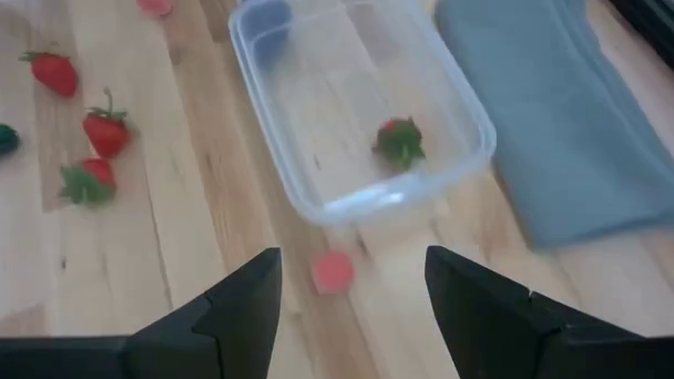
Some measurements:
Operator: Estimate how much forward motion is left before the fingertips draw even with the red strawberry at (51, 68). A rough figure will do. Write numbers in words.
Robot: Twenty-four centimetres.
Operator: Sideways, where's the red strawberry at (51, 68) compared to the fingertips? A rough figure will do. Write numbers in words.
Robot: Left by twenty-five centimetres.
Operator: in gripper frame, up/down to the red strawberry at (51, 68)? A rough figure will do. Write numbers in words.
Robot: Up by five centimetres.
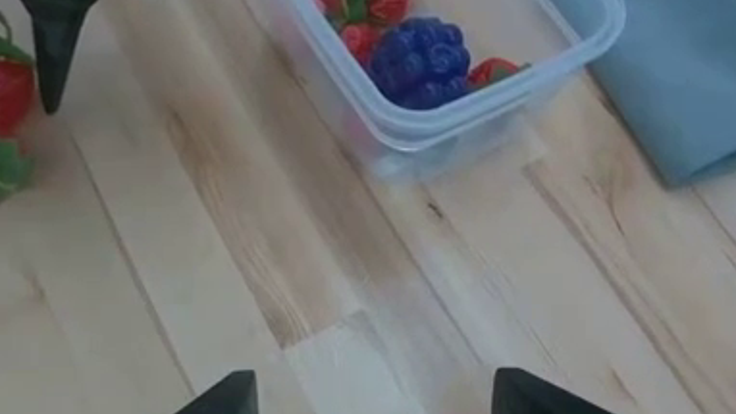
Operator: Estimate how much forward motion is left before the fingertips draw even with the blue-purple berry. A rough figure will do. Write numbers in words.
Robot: Twenty-two centimetres.
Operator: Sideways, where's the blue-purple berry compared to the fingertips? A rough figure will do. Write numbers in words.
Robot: Right by four centimetres.
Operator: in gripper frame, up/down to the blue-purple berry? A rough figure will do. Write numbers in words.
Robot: Up by five centimetres.
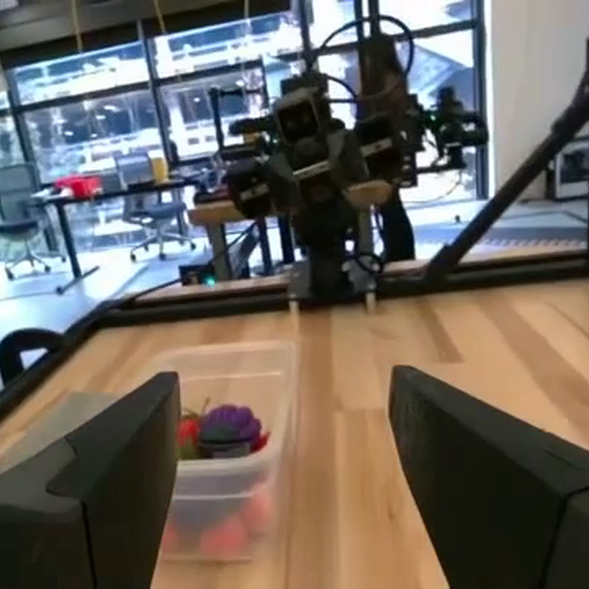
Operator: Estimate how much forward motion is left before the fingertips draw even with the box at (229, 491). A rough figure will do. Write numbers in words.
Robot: Fifteen centimetres.
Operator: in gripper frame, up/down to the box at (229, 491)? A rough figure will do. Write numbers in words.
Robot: Down by fifteen centimetres.
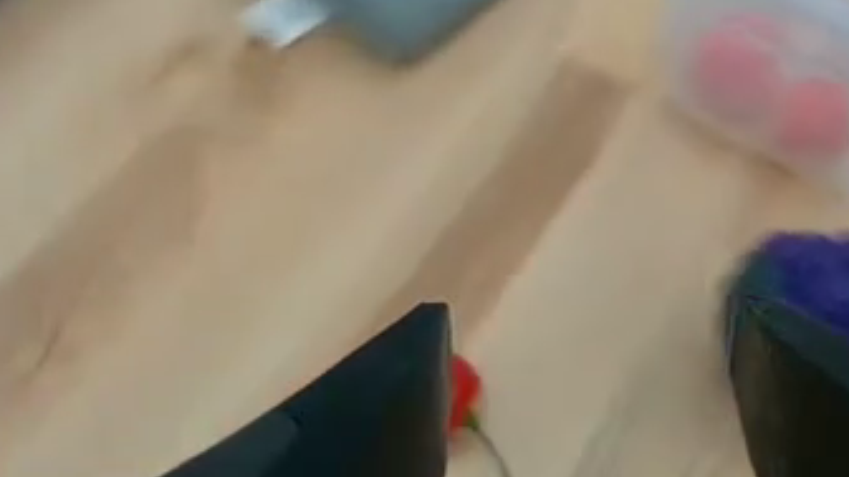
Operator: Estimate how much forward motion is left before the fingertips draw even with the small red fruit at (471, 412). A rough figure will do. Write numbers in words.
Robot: Nine centimetres.
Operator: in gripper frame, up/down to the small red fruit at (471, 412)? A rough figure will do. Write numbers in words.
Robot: Down by eight centimetres.
